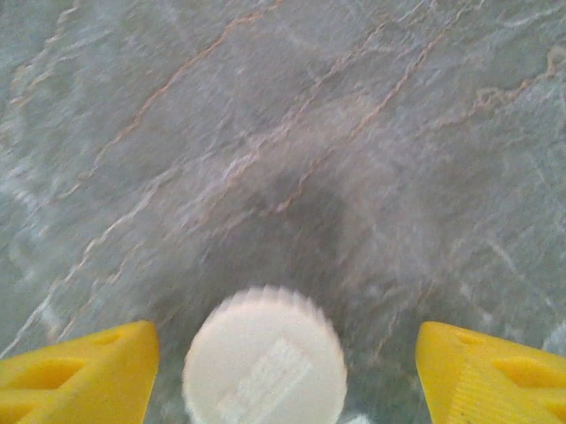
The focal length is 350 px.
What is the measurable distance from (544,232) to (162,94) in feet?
0.385

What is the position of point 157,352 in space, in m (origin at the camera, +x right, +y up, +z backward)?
(-0.035, -0.039, -0.093)

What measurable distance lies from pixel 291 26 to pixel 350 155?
41 millimetres

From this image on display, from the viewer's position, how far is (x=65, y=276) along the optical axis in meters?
0.100

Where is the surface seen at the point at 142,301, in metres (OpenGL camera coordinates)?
(-0.042, -0.027, -0.100)

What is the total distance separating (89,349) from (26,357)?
0.037ft

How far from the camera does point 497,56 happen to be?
0.322 feet

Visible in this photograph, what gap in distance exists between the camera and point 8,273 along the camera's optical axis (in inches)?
3.97

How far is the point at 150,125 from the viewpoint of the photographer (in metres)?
0.100

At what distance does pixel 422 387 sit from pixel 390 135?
0.240 feet

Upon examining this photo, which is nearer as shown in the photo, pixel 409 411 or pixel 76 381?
pixel 76 381

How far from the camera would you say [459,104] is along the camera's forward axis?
9.8 centimetres

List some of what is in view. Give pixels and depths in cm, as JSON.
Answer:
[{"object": "bench", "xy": [265, 132], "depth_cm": 9.9}, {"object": "white ribbed cap", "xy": [265, 358], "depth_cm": 8.7}]

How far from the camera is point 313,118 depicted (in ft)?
0.325

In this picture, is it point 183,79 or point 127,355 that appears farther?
point 183,79

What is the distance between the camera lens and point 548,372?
67 mm

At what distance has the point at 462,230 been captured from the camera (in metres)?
0.099
